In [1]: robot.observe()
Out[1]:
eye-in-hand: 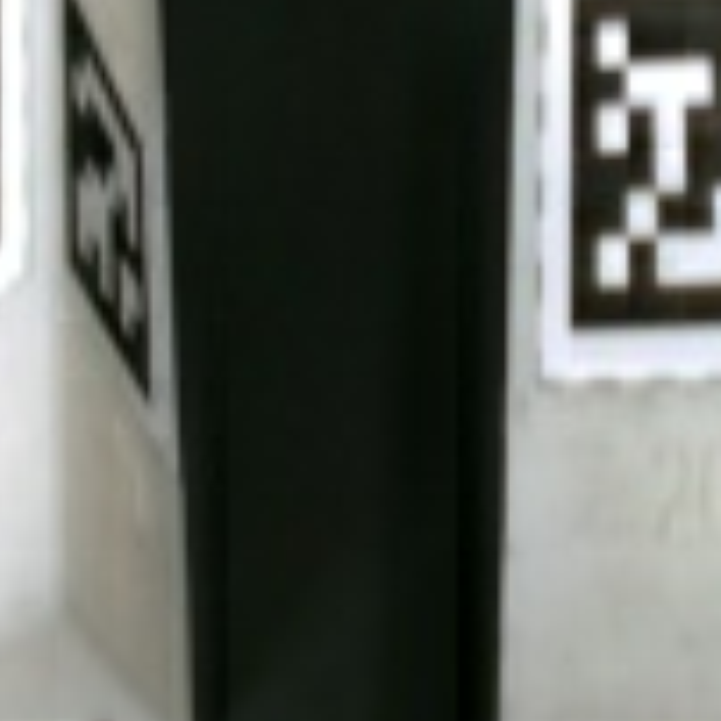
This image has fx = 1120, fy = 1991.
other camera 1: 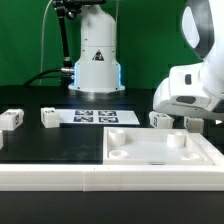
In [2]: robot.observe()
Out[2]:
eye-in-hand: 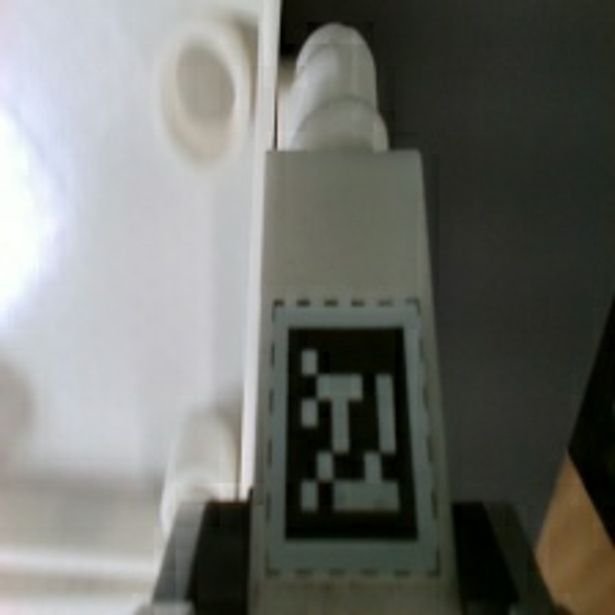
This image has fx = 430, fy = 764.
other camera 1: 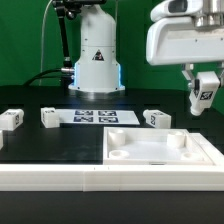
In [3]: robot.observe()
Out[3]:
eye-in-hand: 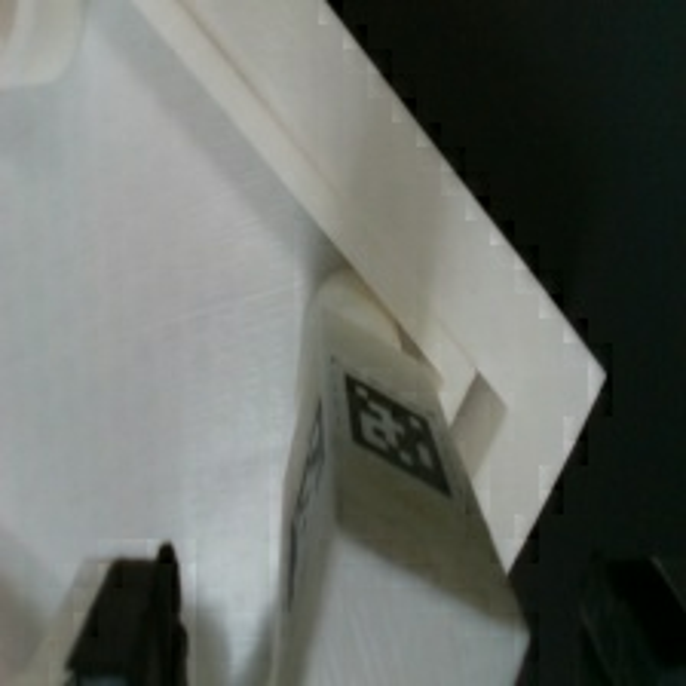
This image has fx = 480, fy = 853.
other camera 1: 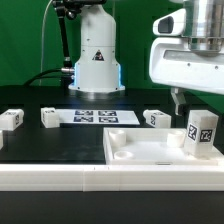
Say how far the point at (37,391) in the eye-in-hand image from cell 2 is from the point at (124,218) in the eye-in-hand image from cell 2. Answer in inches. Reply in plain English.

It comes to 2.8 inches.

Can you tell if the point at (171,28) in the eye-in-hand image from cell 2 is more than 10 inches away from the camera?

no

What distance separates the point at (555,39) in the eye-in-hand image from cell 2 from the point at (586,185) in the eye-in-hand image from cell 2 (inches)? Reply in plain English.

Roughly 1.8 inches.

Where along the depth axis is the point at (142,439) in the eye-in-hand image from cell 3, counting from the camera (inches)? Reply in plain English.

6.7 inches.

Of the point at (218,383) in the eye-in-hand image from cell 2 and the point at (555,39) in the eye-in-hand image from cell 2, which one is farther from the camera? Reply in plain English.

The farther one is the point at (218,383) in the eye-in-hand image from cell 2.

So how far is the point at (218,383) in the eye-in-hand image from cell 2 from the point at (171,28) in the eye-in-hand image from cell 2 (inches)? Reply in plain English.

roughly 3.8 inches

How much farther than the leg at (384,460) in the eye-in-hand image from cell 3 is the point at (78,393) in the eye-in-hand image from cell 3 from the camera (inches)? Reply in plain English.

It's 3.2 inches deeper.

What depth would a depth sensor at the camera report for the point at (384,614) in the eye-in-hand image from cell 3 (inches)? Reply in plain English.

2.7 inches from the camera.

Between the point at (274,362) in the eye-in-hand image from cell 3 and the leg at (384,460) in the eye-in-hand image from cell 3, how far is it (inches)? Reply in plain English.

Best guess: 3.4 inches.

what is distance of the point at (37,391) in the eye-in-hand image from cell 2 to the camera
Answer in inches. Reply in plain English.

Roughly 8.2 inches.

